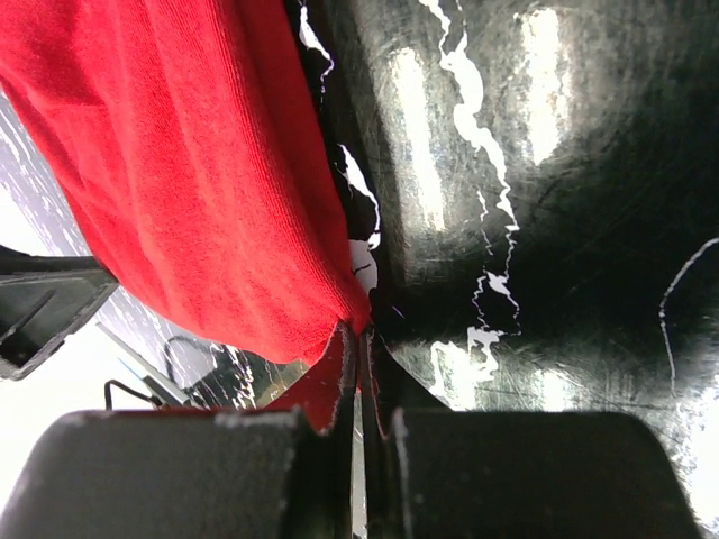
1. is the spot at pixel <285, 193> more distant from the lens than the spot at pixel <158, 81>
Nope.
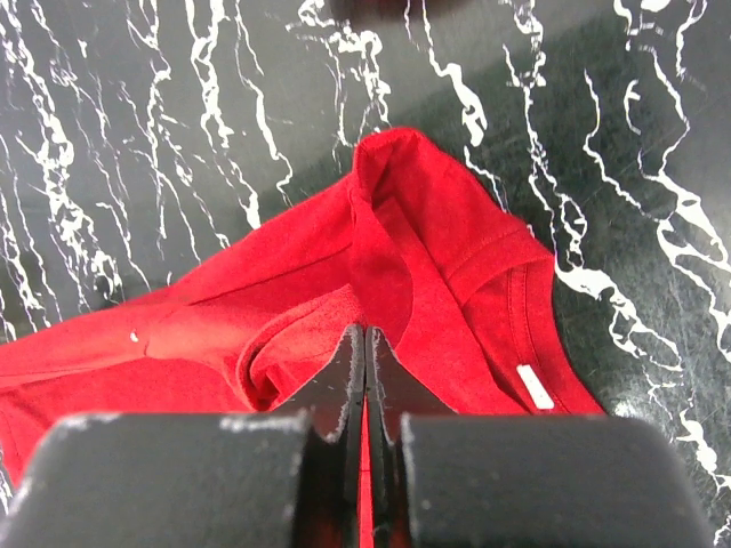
2. is the spot at pixel <361, 339> more distant from the lens than the spot at pixel <338, 364>
Yep.
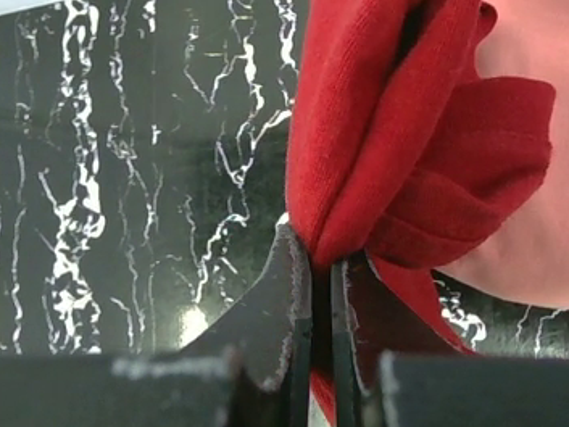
3. is the spot at pixel <299, 155> more distant from the lens than the spot at pixel <566, 297>
Nope.
